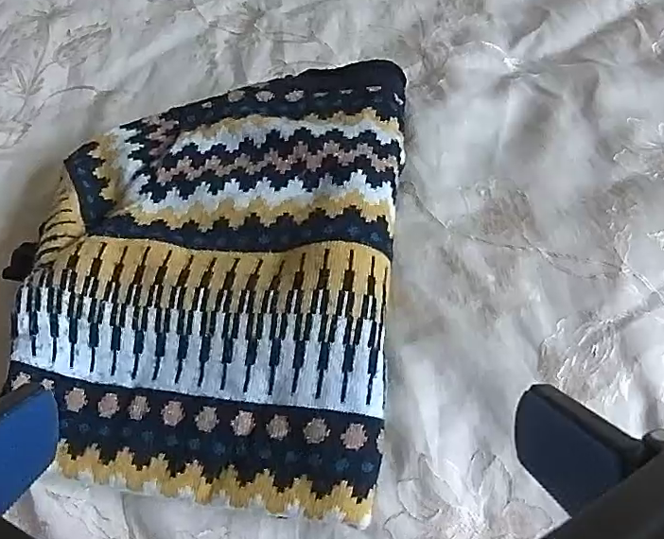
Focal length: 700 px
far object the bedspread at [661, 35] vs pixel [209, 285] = bedspread at [661, 35]
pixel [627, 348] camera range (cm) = 34.3
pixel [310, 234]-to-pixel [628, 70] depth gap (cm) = 9.6
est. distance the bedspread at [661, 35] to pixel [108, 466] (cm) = 47.6
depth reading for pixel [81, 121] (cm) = 49.9
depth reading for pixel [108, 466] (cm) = 31.6
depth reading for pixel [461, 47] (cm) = 49.3
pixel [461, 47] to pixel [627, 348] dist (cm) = 25.9
